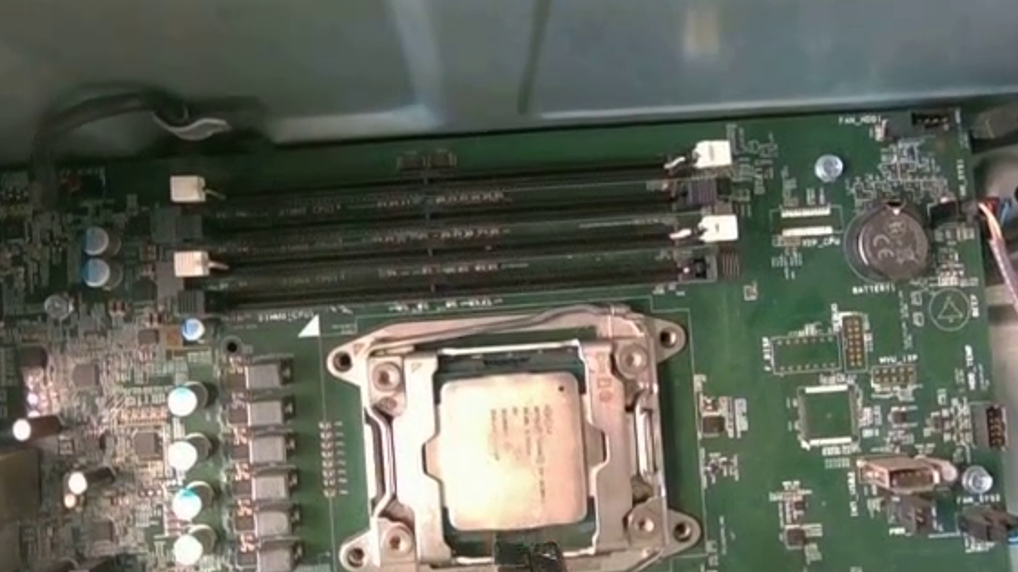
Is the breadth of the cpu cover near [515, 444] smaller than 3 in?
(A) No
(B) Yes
B
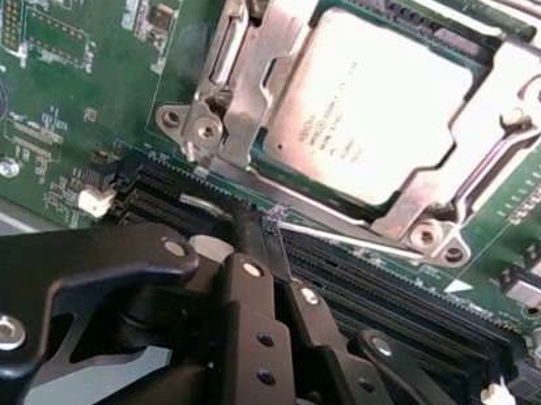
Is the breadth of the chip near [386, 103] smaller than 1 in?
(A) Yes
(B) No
B
